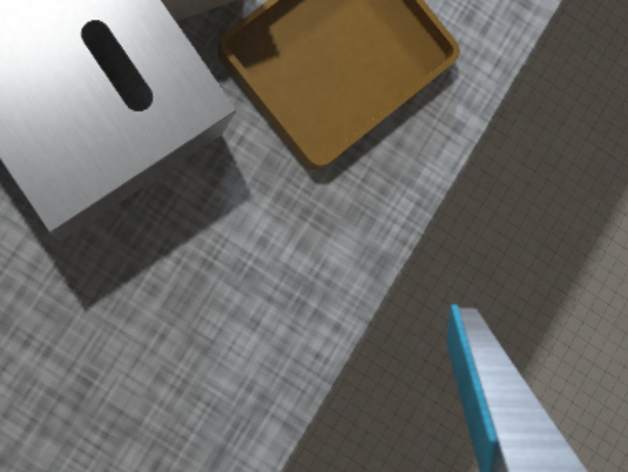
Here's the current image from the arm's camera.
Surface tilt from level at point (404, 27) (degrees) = 0
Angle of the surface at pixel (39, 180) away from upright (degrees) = 90
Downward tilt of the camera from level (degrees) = 77
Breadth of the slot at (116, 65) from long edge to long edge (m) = 0.014
